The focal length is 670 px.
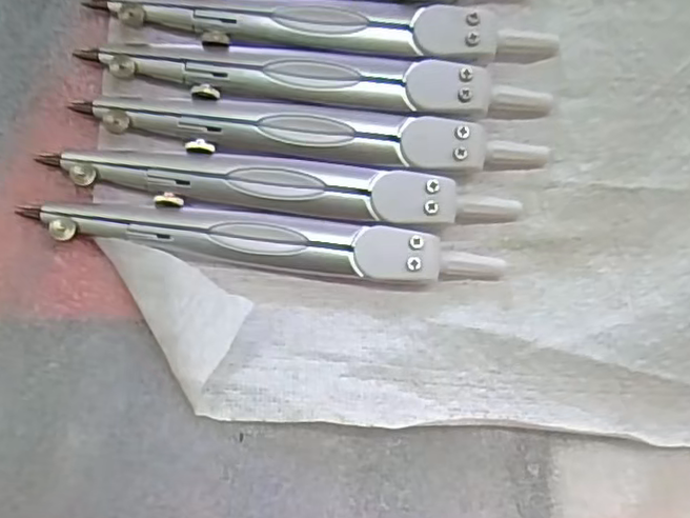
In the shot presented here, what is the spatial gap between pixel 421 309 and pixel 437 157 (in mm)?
42

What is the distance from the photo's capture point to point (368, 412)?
167 millimetres

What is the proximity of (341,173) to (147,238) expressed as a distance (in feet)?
0.18

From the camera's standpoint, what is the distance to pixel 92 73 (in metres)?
0.19

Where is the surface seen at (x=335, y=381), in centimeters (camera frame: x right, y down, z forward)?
(-0.3, 3.1, 17.1)

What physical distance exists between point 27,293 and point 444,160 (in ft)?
0.39

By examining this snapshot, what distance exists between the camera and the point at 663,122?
19.7 centimetres

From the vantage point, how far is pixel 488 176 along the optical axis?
196 mm

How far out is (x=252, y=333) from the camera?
17.7cm

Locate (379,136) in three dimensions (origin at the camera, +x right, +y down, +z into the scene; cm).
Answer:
(1.0, -3.4, 18.9)

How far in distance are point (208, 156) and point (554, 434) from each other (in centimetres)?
12.3

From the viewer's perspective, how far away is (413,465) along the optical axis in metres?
0.17

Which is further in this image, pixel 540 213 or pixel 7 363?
pixel 540 213

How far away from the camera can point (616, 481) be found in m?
0.19

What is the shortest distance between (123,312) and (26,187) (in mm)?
43

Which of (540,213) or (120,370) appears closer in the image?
(120,370)

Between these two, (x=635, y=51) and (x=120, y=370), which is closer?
(x=120, y=370)

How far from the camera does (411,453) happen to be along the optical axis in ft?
0.57

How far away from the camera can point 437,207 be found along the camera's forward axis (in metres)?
0.18

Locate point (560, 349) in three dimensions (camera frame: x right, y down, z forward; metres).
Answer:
(0.059, 0.025, 0.185)
